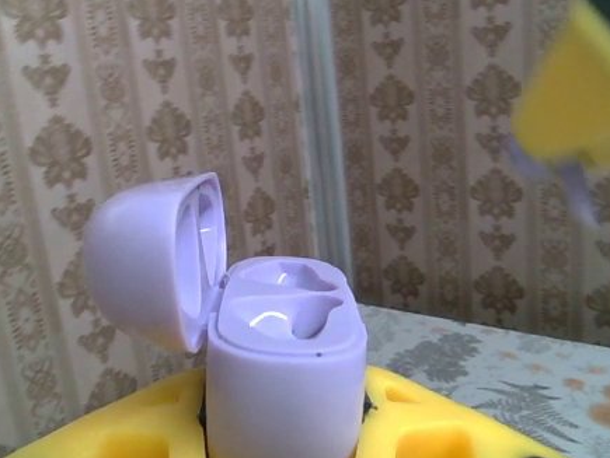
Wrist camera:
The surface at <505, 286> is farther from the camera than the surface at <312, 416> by 70.8 cm.
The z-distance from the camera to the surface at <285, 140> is 80.9 cm.
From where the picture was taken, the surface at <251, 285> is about 8.1 cm away.
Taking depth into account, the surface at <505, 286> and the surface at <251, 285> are 74.7 cm apart.
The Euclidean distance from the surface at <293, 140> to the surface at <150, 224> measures 77.3 cm.
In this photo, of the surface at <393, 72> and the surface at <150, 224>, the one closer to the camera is the surface at <150, 224>.
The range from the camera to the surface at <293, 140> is 82.6 cm.
